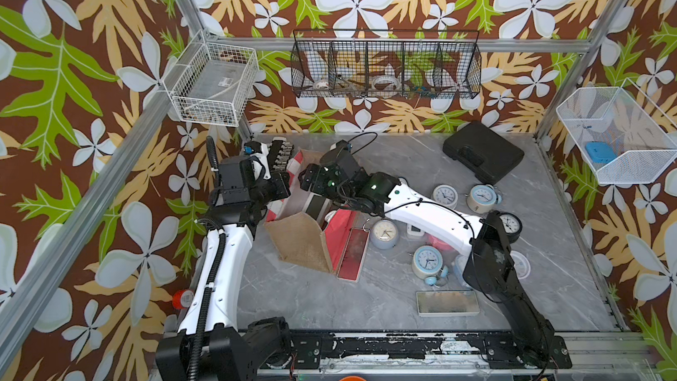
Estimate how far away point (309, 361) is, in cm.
74.3
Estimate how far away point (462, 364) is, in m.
0.744
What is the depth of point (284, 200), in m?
0.794
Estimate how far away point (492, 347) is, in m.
0.760
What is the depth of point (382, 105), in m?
1.153
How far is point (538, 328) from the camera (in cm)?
63.6
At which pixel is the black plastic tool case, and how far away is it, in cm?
(489, 155), 109.1 cm
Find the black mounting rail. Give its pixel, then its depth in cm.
(496, 349), 75.6 cm
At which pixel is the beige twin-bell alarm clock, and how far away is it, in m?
(485, 196), 1.000 m
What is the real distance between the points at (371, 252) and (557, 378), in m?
0.544
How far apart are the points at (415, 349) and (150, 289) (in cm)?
65.9
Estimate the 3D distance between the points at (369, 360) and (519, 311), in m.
0.384
